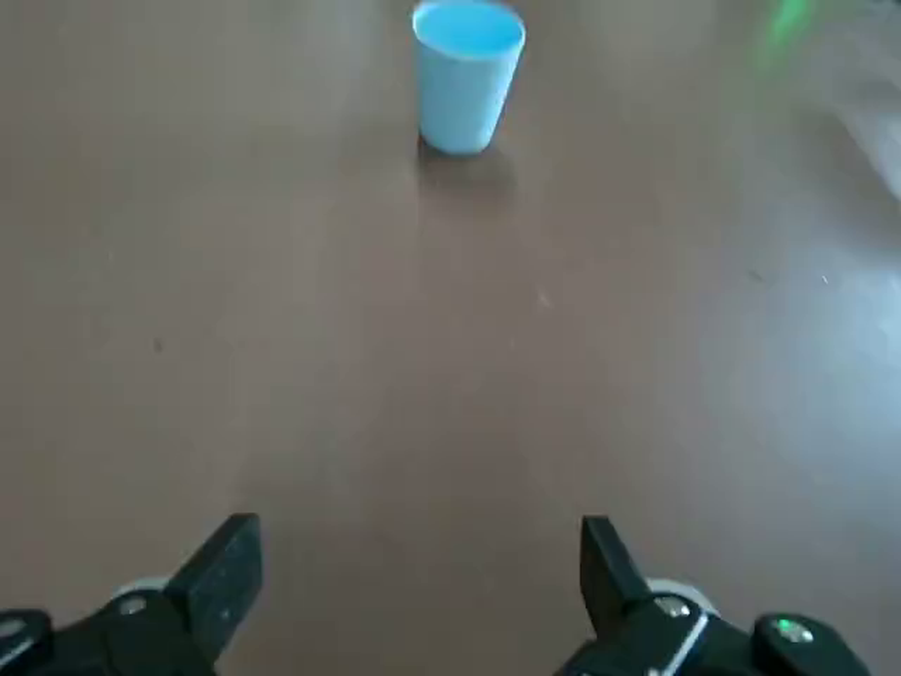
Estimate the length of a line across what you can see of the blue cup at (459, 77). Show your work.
True span ≈ 6.8 cm
Edges: (417, 77), (513, 77)
Span in the image = 513 - 417 = 96 px
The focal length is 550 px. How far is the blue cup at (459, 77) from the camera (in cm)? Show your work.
Depth = focal length * true span / span in the image = 550 * 6.8 / 96 = 39.0 cm
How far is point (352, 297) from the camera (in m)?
0.326
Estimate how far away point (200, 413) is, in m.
0.272
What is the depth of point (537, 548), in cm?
26.5
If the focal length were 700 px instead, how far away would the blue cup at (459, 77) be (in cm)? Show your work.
Depth = focal length * true span / span in the image = 700 * 6.8 / 96 = 49.6 cm
